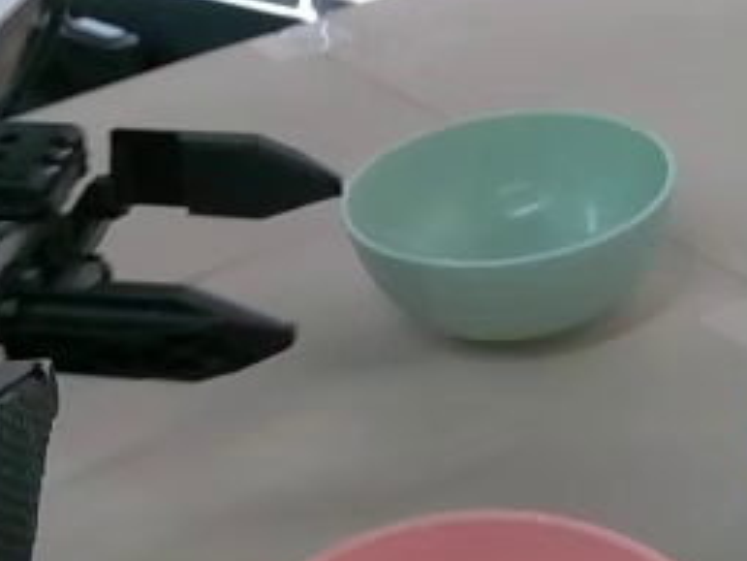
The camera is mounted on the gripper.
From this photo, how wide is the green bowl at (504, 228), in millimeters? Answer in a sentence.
Edge to edge, the green bowl at (504, 228) spans 118 mm.

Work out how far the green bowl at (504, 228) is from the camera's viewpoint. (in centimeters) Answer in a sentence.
From the lens, the green bowl at (504, 228) is about 50.0 cm away.

